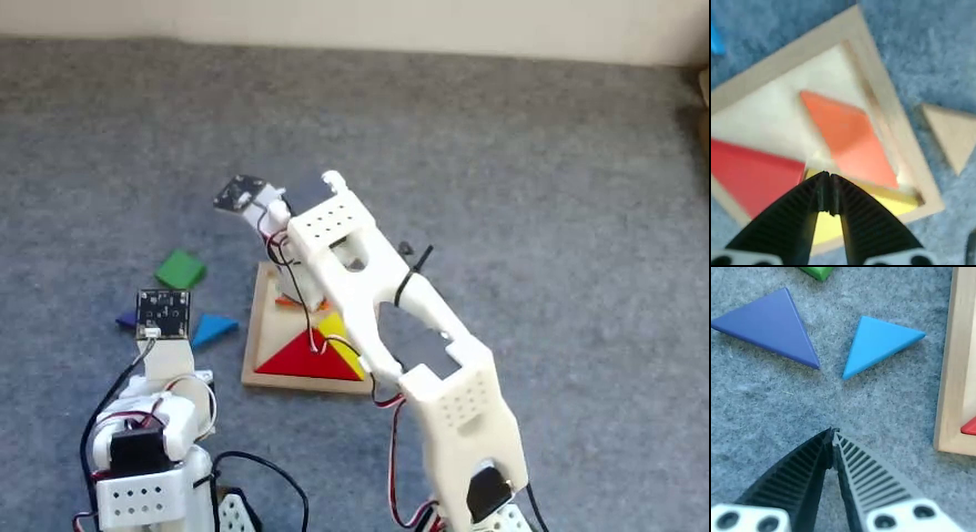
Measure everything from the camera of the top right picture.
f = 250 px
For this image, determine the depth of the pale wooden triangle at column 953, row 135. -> 125 millimetres
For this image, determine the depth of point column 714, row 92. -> 122 millimetres
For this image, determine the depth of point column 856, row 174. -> 144 millimetres
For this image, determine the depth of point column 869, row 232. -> 86 millimetres
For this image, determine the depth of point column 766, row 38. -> 117 millimetres
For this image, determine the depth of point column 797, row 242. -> 82 millimetres
